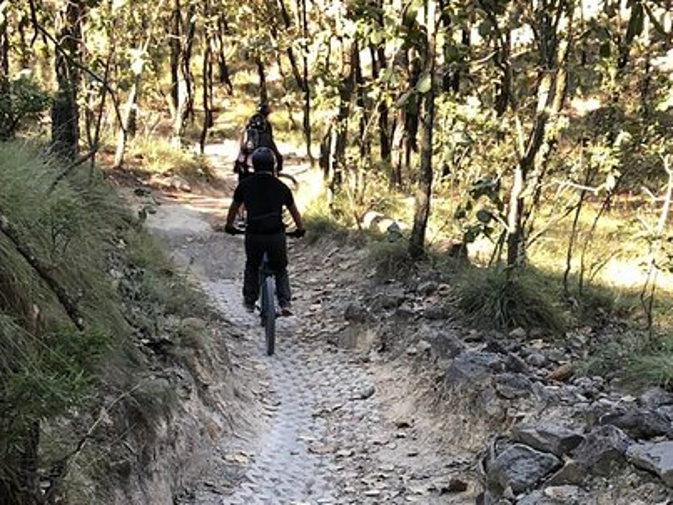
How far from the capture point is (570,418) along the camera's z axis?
18.8 feet

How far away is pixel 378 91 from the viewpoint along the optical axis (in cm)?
1063

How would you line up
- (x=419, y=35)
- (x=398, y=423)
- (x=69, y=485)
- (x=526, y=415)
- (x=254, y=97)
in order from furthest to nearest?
(x=254, y=97) > (x=398, y=423) > (x=526, y=415) > (x=419, y=35) > (x=69, y=485)

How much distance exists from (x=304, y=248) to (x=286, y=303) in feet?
14.4

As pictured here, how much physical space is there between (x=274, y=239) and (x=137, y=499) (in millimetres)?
5140

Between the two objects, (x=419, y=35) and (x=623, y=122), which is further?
(x=623, y=122)

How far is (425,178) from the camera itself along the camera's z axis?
415 inches

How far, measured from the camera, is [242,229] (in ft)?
32.1

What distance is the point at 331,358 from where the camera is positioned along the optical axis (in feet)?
30.4

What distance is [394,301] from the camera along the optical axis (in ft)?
31.9

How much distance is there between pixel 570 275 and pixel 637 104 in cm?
267

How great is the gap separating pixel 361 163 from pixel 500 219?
5988 mm

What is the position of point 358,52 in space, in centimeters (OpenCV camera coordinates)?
(36, -329, 1490)

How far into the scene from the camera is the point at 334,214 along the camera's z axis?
14.6 metres

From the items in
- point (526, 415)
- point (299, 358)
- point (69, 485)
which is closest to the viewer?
point (69, 485)

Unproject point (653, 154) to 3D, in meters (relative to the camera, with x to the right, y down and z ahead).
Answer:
(3.46, -1.07, 9.65)

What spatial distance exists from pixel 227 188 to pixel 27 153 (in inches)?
539

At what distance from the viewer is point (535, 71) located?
9.69 metres

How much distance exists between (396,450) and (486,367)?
0.93m

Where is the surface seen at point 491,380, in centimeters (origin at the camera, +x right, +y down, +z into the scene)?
(114, 94, 658)

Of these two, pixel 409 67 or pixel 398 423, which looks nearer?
pixel 398 423

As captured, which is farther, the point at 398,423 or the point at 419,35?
the point at 398,423

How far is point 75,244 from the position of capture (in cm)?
573
